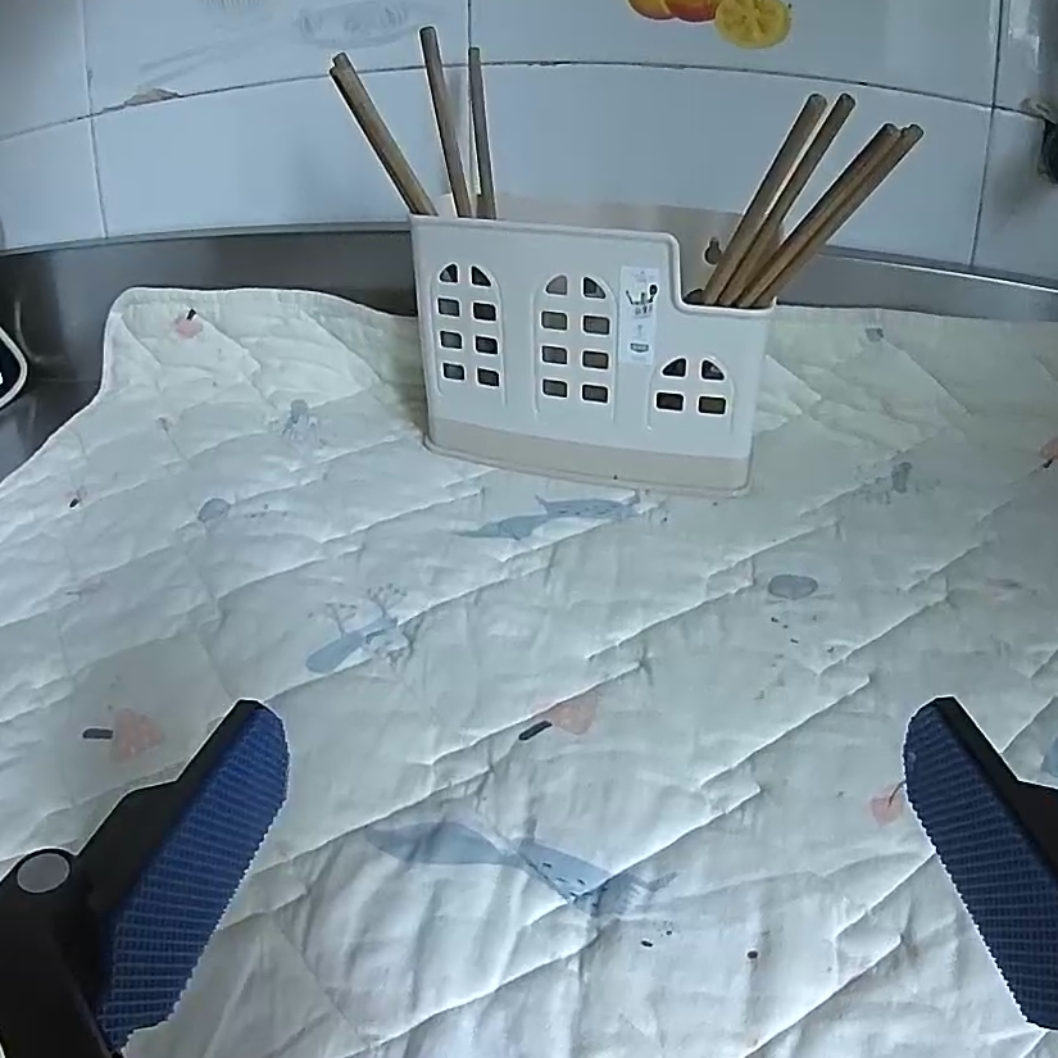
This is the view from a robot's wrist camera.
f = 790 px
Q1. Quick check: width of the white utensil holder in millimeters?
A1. 187 millimeters

